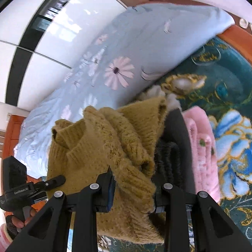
Query: What's the depth to the pink garment at <201, 147>, in centimetres? Use a full sentence.
Result: Seen from the camera, the pink garment at <201, 147> lies at a depth of 16.6 cm.
Query: how far away is the dark grey garment at <174, 139> from the pink garment at <201, 147>
Report lengths in centimetres. Use a full sentence.
Result: The distance of the pink garment at <201, 147> from the dark grey garment at <174, 139> is about 5.3 cm.
Query: Could you estimate how far the spot at <133, 141> is from the camera, in centimetres? Use a full sentence.
Result: The estimated depth of the spot at <133, 141> from the camera is 9.6 cm.
Query: Compare the depth of the dark grey garment at <174, 139> and the spot at <56, 72>; which is closer to the camera? Use a full sentence.
Result: Between the dark grey garment at <174, 139> and the spot at <56, 72>, the one more in the foreground is the dark grey garment at <174, 139>.
